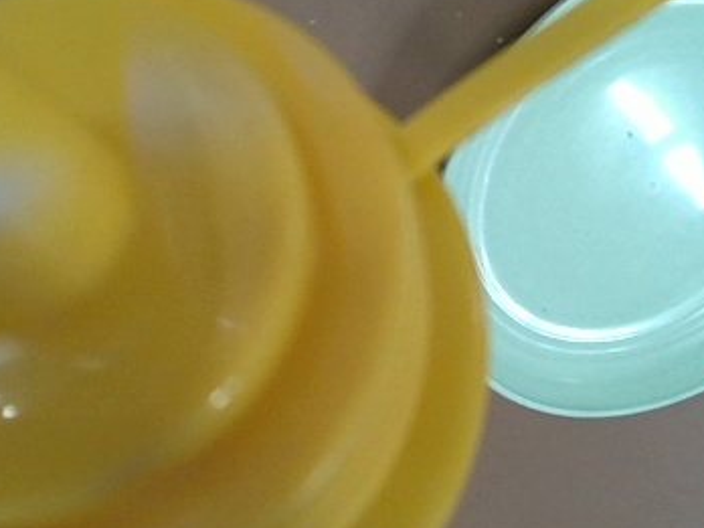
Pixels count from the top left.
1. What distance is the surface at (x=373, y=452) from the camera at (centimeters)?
approximately 8.2 cm
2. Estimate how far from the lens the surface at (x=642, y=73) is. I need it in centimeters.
approximately 27.6 cm
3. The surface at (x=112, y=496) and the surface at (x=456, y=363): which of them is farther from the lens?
the surface at (x=456, y=363)
